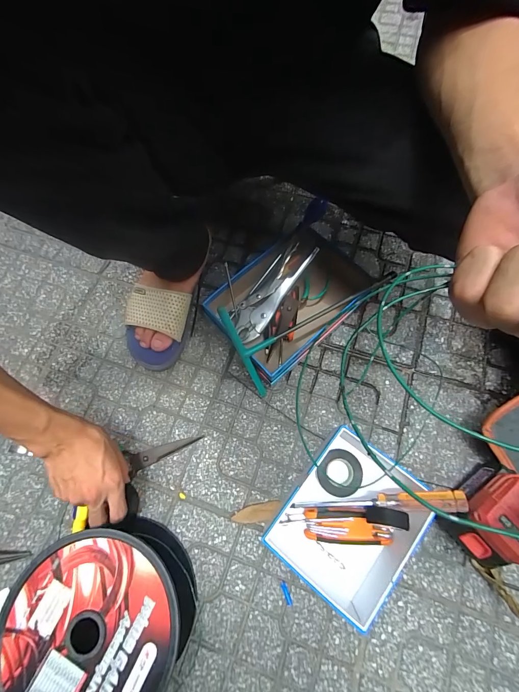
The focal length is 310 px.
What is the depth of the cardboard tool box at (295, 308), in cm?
54.6
